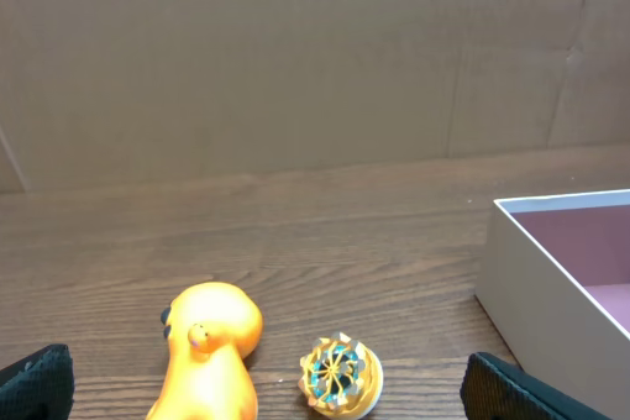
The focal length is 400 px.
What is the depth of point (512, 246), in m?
0.27
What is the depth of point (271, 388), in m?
0.28
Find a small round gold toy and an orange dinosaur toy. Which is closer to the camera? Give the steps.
Small round gold toy: pixel (341, 381), depth ~ 24.6 cm
Orange dinosaur toy: pixel (204, 409), depth ~ 20.3 cm
Compare the depths: 20.3 < 24.6
Closer to the camera: orange dinosaur toy
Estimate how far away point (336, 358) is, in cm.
25.6
